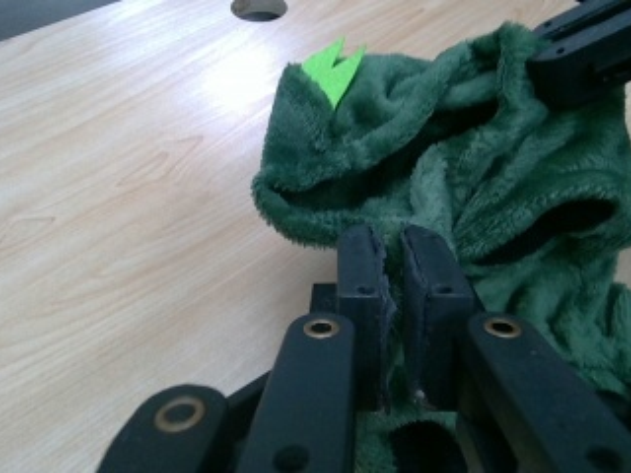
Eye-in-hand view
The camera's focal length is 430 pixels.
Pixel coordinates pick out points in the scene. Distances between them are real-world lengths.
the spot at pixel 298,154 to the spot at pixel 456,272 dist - 72 mm
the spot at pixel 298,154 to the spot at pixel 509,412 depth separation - 83 mm
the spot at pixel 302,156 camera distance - 135 mm
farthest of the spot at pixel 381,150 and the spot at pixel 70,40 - The spot at pixel 70,40
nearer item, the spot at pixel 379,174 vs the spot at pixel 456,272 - The spot at pixel 456,272
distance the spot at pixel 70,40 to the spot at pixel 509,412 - 403 mm
